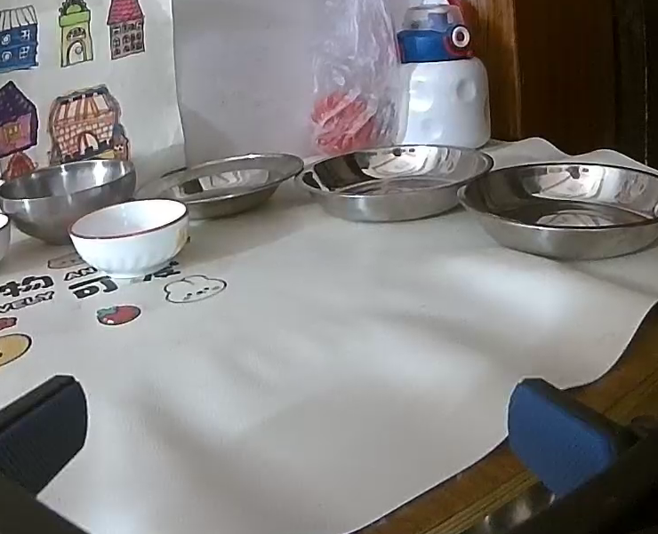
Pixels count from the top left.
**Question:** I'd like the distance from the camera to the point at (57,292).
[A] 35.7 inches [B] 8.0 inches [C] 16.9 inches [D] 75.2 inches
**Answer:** [C]

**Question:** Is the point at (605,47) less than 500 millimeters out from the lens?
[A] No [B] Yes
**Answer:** [A]

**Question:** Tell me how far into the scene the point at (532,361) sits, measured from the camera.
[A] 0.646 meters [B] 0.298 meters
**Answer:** [B]

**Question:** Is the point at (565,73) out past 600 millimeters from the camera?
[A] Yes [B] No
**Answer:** [A]

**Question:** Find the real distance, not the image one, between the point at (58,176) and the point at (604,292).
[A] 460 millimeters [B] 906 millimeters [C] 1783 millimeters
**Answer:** [A]

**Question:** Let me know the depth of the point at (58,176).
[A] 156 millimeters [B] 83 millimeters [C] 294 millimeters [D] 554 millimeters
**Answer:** [D]

